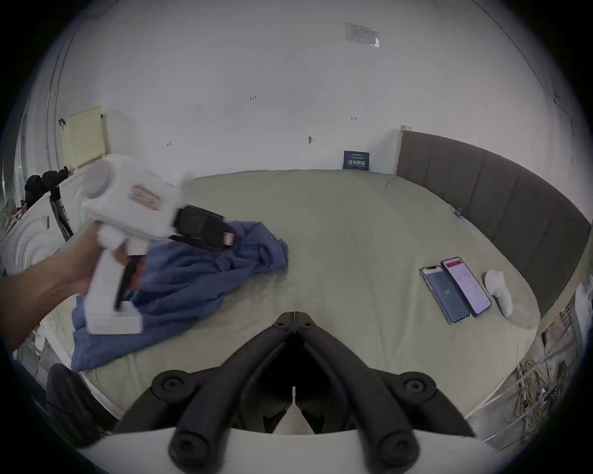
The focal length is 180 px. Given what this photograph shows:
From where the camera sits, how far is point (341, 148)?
3.295 ft

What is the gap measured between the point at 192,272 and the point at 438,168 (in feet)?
3.159

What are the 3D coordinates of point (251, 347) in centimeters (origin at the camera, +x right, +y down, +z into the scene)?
(-2.1, 5.1, 6.9)

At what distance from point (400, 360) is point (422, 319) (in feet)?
0.298

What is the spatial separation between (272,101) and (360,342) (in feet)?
3.798

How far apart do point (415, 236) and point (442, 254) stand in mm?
93

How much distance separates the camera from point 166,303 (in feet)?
0.697

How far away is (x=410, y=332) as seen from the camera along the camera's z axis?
217mm

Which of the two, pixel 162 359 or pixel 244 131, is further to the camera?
pixel 244 131

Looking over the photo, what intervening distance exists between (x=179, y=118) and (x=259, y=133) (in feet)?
1.926

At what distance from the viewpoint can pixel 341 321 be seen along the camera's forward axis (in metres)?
0.249

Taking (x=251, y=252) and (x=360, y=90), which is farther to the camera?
(x=360, y=90)

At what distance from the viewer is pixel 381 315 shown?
25.1 cm

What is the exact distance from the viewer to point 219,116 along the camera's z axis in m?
0.850

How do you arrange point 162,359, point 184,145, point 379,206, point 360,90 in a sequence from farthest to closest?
point 184,145
point 360,90
point 379,206
point 162,359

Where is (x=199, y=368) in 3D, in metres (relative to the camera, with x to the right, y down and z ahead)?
(-0.138, 0.186, 0.177)

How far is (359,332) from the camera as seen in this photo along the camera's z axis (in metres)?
0.231

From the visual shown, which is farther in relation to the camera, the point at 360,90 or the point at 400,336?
the point at 360,90

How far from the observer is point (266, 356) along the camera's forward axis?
6.6cm

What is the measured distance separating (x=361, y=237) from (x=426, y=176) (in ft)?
2.033

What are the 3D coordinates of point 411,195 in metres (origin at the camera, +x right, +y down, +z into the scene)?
(0.493, -0.178, 0.632)

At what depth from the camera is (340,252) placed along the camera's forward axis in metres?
0.381

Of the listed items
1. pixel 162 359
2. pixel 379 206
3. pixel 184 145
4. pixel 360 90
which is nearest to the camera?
pixel 162 359
